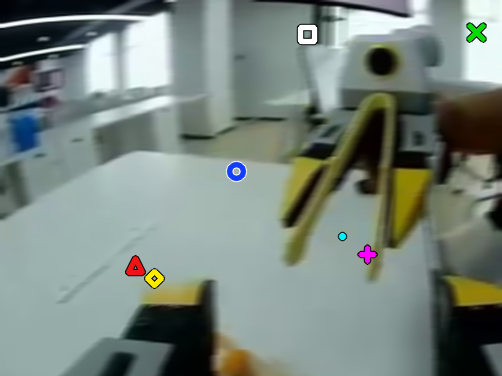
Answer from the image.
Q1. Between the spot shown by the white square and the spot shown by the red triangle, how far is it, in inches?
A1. 184.0 inches

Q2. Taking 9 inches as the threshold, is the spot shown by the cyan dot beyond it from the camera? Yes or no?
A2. Yes

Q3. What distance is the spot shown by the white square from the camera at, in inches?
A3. 163.9 inches

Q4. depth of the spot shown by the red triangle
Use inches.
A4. 20.0 inches

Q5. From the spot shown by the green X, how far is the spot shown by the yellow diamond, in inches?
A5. 195.0 inches

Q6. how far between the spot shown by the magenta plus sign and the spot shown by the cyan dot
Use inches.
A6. 3.0 inches

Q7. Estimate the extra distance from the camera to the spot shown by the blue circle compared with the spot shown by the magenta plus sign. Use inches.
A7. 17.8 inches

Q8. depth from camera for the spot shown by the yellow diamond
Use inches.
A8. 18.8 inches

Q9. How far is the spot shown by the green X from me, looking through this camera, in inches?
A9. 111.5 inches

